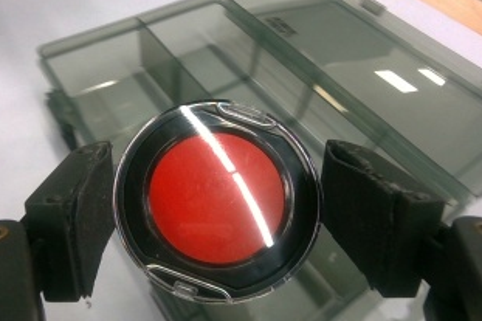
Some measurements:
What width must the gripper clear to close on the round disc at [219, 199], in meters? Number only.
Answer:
0.033
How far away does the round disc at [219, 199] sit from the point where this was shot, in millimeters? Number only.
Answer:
89
